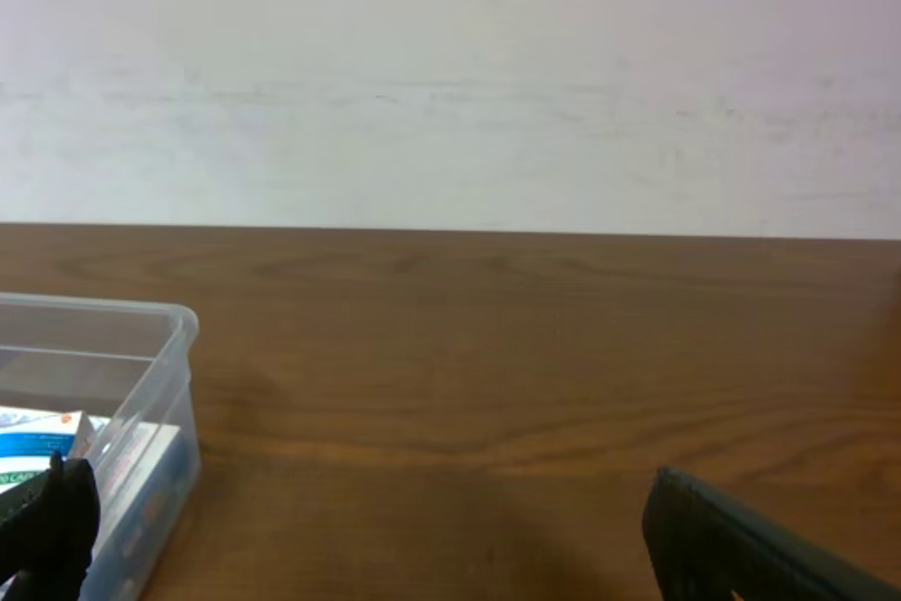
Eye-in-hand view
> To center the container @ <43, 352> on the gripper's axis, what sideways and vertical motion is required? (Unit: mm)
left: 185 mm, down: 82 mm
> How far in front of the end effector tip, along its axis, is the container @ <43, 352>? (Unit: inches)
7.8 in
